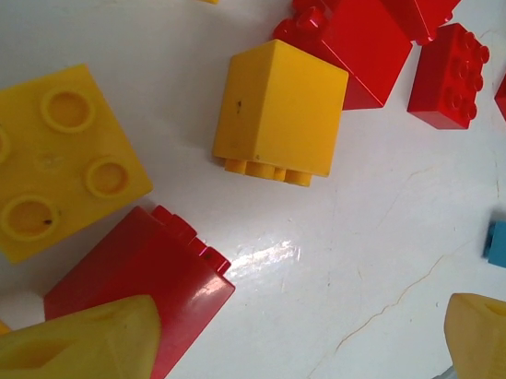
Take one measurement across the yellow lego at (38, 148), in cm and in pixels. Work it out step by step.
Physical size ≈ 3.0 cm
Opposite edges: (7, 89), (81, 227)
Size in the image = √((81 − 7)² + (227 − 89)²) = 157 px
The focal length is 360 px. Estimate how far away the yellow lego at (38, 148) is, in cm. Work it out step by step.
Distance from the camera = focal length × physical size / size in the image = 360 × 3.0 / 157 = 6.9 cm
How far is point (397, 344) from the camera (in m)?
0.216
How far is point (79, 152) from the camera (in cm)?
7.5
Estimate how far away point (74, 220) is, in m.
0.075
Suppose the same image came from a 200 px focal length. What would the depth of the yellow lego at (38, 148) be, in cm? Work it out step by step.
Distance from the camera = focal length × physical size / size in the image = 200 × 3.0 / 157 = 3.8 cm
